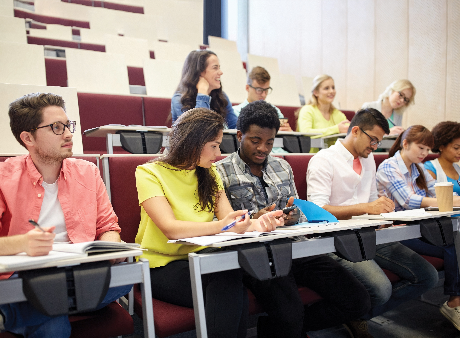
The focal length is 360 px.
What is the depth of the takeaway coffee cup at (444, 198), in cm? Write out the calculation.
Endpoints: (443, 182), (443, 211)
True size ≈ 9.9 cm
Size in the image = 211 − 182 = 29 px
Distance = focal length × true size ÷ size in the image = 360 × 9.9 ÷ 29 = 122.9 cm
